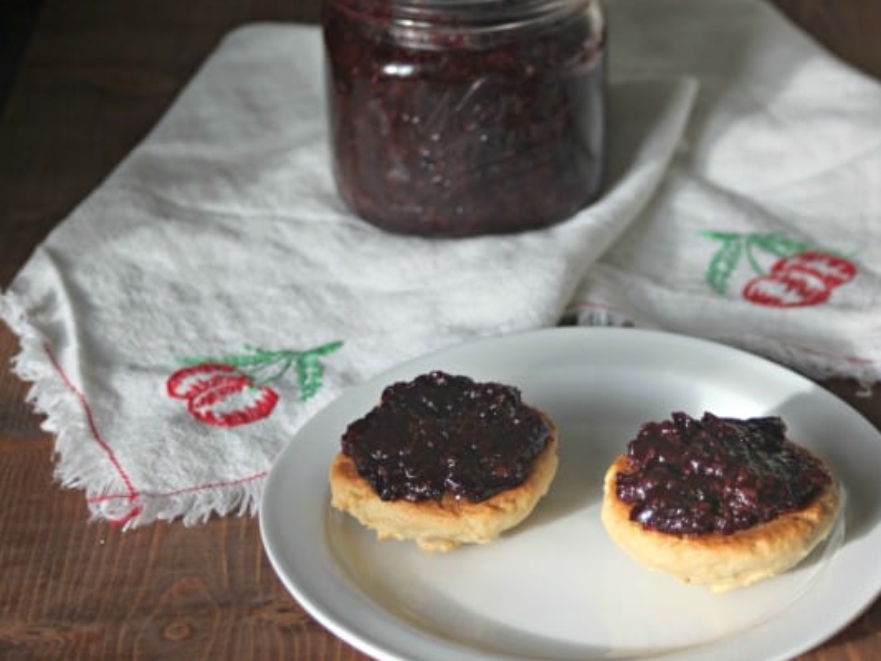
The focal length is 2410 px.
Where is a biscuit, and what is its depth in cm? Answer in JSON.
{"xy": [723, 546], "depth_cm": 65.6}
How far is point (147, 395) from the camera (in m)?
0.767
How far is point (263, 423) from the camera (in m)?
0.756
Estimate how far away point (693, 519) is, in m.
0.659
